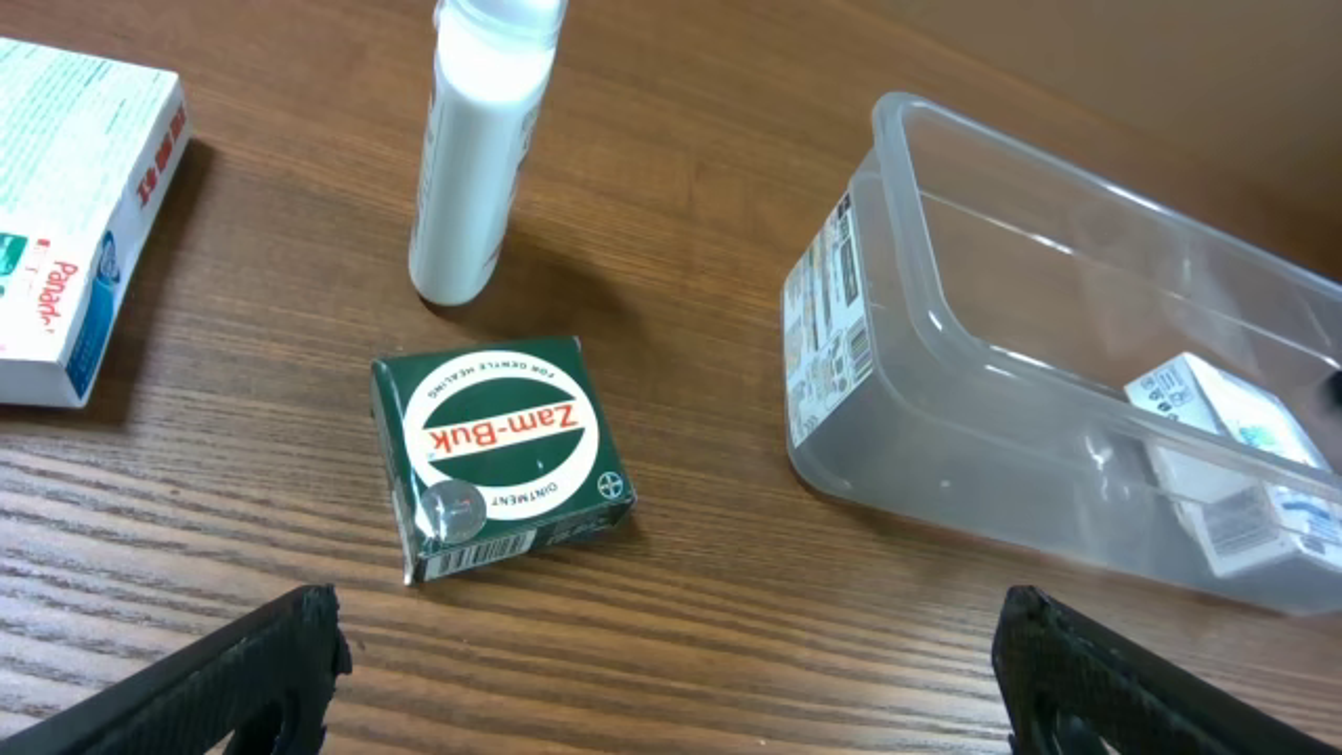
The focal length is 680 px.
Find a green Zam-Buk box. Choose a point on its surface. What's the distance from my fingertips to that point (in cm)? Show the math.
Where the fingertips would meet: pixel (666, 620), depth ≈ 9.5 cm
Green Zam-Buk box: pixel (506, 470), depth ≈ 18.8 cm
Forward = object depth - fingertip depth = 18.8 - 9.5 = 9.3 cm
Right of the fingertips ≈ -4.5 cm
Down from the fingertips ≈ -0.8 cm
Straight-line distance = √(forward² + right² + down²) = √(9.3² + (-4.5)² + (-0.8)²) = 10.4 cm
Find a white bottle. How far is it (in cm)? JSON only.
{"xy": [495, 32], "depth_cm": 17.7}
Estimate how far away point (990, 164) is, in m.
0.25
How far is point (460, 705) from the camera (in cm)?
17.7
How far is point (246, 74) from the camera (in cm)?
27.3
